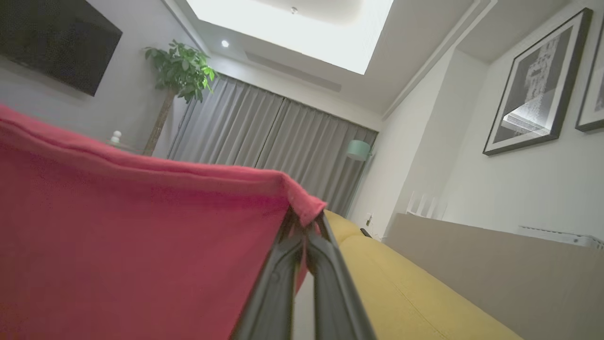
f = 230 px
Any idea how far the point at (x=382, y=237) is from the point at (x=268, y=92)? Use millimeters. Roughly 2966 mm.
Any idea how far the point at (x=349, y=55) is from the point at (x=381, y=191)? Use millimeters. Roughly 1591 mm.
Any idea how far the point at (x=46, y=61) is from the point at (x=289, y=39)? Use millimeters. Roughly 2256 mm.
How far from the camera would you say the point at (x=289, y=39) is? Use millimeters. Roughly 2743 mm.
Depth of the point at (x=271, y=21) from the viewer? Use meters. Roughly 2.572 m.
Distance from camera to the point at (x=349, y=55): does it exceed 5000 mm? Nope.
